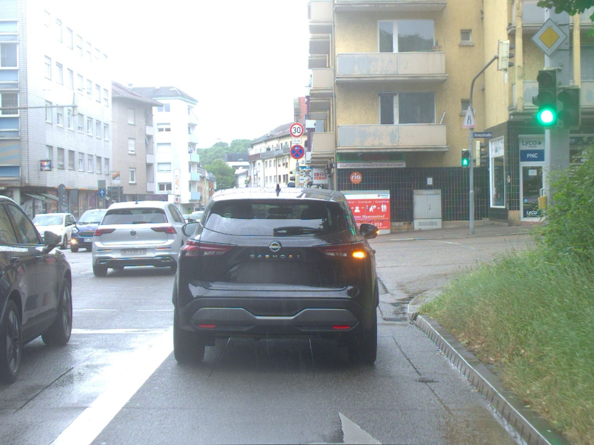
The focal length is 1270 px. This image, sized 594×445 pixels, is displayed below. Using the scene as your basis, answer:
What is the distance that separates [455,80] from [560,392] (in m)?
44.2

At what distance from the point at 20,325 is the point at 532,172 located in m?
38.3

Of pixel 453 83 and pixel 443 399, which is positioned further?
pixel 453 83

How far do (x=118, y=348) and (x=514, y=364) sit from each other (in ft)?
14.5

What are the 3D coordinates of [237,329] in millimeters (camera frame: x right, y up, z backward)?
(-500, -889, -10607)

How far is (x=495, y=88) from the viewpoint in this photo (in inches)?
2049

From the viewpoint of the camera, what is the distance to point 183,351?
10.5m

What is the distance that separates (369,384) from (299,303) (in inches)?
34.3

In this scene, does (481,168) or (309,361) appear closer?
(309,361)

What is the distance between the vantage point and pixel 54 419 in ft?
30.2

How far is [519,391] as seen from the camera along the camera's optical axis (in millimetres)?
9154

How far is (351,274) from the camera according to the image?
34.6 ft

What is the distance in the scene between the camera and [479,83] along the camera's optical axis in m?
52.1

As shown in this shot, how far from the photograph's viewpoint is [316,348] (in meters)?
10.5

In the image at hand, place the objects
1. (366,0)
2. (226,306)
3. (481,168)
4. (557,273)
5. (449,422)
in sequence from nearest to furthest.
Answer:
(449,422), (226,306), (557,273), (481,168), (366,0)

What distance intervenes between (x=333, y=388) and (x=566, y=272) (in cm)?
294

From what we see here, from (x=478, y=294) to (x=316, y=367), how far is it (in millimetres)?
3137

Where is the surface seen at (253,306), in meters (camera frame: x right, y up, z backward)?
(-0.36, -0.69, -10.49)

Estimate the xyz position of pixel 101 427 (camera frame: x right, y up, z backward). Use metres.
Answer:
(-1.31, -1.37, -8.56)

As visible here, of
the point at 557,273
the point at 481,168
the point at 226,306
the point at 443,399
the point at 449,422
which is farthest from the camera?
the point at 481,168

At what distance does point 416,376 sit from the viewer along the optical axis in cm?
1074

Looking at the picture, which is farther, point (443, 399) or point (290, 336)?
point (290, 336)

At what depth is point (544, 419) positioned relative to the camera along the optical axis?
822 cm
